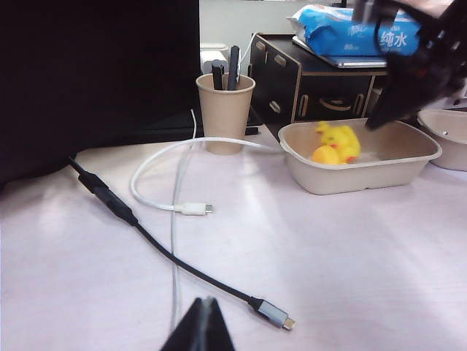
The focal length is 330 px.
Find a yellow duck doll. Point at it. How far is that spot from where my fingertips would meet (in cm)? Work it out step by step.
Where the fingertips would meet: at (207, 309), depth ≈ 9.5 cm
Yellow duck doll: at (339, 149), depth ≈ 40.8 cm
Ahead = object depth − fingertip depth = 40.8 − 9.5 = 31.3 cm
Right of the fingertips ≈ 13.2 cm
Down from the fingertips ≈ -7.1 cm
Total distance = √(ahead² + right² + down²) = √(31.3² + 13.2² + (-7.1)²) = 34.7 cm
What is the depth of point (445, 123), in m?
0.495
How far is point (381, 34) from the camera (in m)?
0.435
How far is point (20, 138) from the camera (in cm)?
29.4
